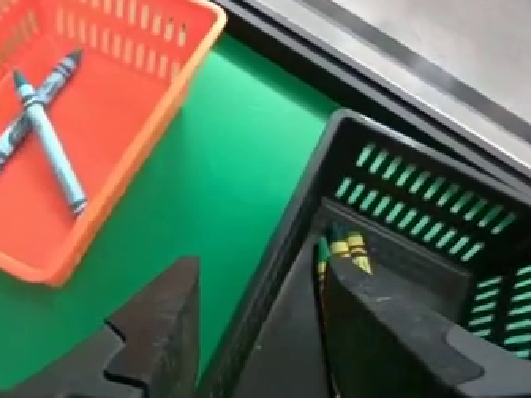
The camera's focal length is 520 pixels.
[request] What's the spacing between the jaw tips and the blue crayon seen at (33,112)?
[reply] 18.0 cm
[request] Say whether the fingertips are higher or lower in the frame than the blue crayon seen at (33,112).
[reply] Lower
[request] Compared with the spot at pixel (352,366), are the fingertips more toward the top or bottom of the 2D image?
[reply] Top
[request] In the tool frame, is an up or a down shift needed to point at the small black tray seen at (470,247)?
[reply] Down
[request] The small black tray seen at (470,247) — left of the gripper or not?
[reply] No
